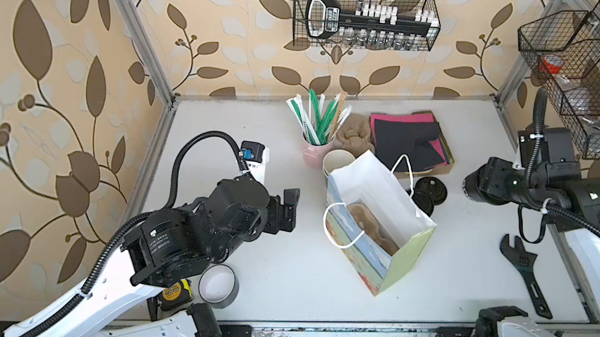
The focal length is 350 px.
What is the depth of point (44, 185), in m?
0.711
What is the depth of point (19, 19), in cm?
64.7
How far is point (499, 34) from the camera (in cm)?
106.1
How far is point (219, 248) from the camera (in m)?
0.462
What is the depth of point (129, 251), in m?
0.421
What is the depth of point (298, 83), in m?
1.217
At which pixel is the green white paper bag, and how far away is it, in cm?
(382, 228), 87.6 cm
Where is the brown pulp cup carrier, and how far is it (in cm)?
(367, 220), 90.5 cm
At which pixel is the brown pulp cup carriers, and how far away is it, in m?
(355, 137), 1.048 m
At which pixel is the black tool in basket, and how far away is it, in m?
(324, 17), 0.857 m
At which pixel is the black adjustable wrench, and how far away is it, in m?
(524, 260), 0.858 m
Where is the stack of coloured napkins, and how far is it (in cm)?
(403, 142), 101.9 cm
